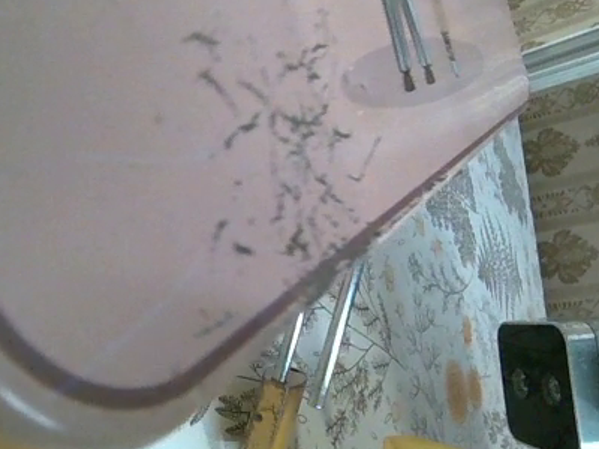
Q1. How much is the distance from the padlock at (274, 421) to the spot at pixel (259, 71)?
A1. 13.9 cm

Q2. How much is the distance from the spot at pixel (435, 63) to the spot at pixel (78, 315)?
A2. 10.8 cm

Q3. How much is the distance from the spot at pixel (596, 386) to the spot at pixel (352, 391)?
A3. 10.2 cm

